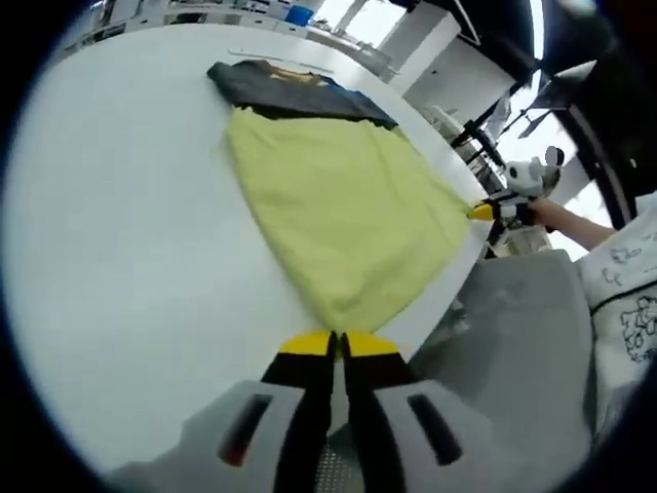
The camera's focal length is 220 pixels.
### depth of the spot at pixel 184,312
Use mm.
93

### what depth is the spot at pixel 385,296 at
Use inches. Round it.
7

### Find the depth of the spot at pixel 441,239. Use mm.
260

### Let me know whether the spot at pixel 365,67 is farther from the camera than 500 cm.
Nope.

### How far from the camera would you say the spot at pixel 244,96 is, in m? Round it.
0.20

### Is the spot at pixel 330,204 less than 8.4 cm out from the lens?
Nope.

